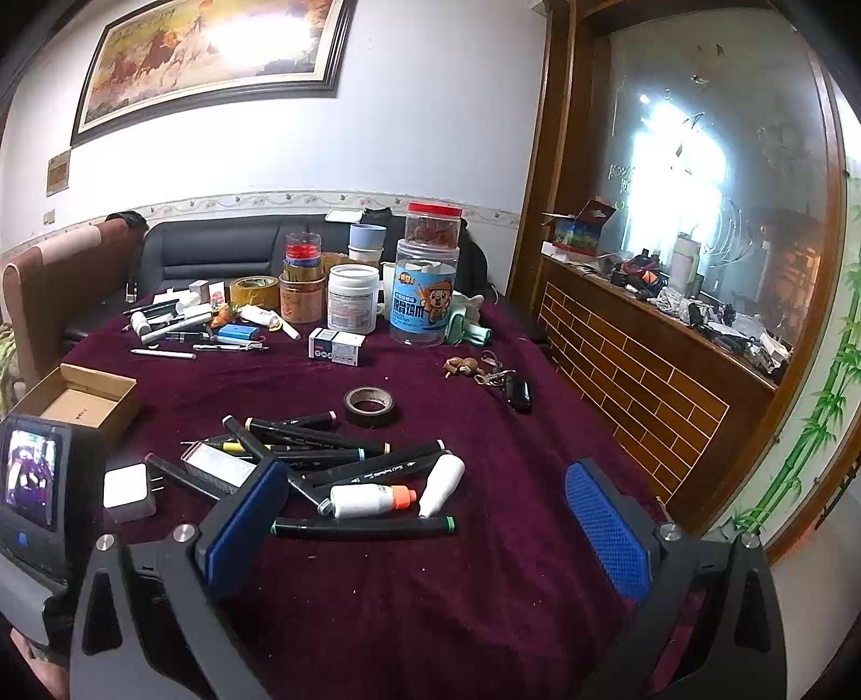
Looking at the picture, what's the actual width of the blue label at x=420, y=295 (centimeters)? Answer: The blue label at x=420, y=295: about 9.1cm.
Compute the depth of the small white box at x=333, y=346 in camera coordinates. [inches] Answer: Maybe 17.8in.
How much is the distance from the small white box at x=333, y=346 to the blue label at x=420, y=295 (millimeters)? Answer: Best guess: 153mm.
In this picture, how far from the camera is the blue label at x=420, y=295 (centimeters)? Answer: Maybe 50.1cm.
